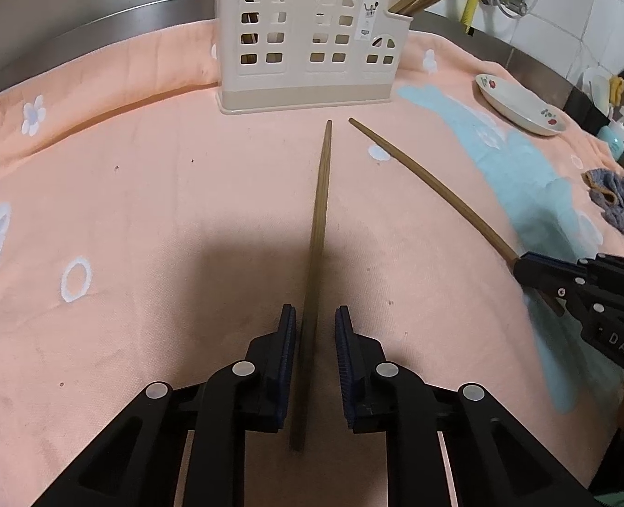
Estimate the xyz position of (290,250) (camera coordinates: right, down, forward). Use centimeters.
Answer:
(-1.2, -0.2, 15.0)

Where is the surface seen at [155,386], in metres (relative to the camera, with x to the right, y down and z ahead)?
(-0.045, 0.039, 0.067)

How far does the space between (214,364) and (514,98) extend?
59.8cm

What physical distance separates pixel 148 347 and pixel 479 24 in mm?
672

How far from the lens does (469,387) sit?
0.214 feet

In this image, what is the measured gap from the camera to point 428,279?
5.79 inches

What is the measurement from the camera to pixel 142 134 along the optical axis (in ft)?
0.671

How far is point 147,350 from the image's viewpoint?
0.109 m

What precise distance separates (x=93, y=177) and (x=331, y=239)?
19.0 cm

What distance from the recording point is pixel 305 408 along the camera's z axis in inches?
4.11

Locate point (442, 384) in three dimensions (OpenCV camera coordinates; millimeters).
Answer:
(61, 62, 114)

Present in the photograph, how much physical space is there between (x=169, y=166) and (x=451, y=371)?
0.217 meters

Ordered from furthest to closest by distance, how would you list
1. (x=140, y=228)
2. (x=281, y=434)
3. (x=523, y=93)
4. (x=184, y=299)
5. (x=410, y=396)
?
(x=523, y=93) > (x=140, y=228) > (x=184, y=299) > (x=281, y=434) > (x=410, y=396)

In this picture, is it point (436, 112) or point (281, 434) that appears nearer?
point (281, 434)

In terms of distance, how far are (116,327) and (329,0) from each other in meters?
0.272

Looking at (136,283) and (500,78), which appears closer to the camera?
(136,283)

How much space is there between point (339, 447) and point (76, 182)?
0.822ft

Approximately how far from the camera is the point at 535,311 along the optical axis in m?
0.140

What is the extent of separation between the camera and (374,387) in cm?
7.4

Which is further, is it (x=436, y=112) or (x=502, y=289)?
(x=436, y=112)

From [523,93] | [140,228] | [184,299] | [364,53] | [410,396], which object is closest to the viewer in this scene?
[410,396]

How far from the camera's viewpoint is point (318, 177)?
7.36 inches

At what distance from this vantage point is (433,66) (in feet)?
1.192
